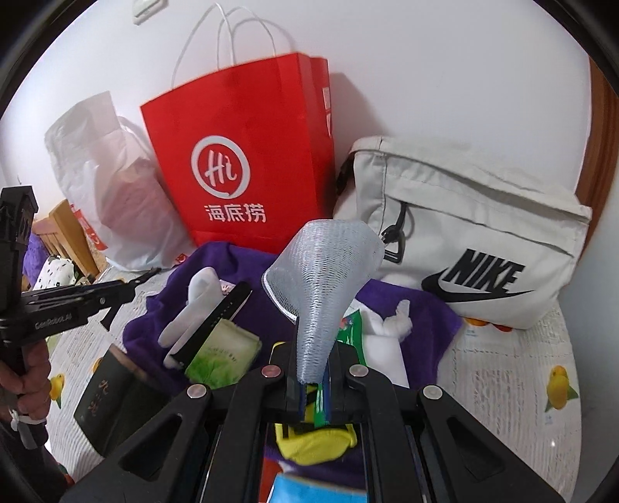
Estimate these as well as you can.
How far is the point at (141,219) away from the point at (404,264)?
[1] 67 cm [2] 38 cm [3] 22 cm
Answer:
[2]
Determine whether the point at (221,412) or the point at (404,264) is closer to the camera.
[1] the point at (221,412) [2] the point at (404,264)
Answer:
[1]
how far between the point at (194,290) and the point at (279,149)
[1] 19 cm [2] 32 cm
Answer:
[1]
In this picture, how far from the camera is the point at (156,290)?
[1] 9 cm [2] 17 cm [3] 5 cm [4] 33 cm
Answer:
[4]
If I'm looking through this camera, how far away is the point at (279,149)?
[1] 23 cm [2] 12 cm
Answer:
[1]
What depth does the camera see the point at (194,290) at?
[1] 15 cm [2] 26 cm
Answer:
[2]
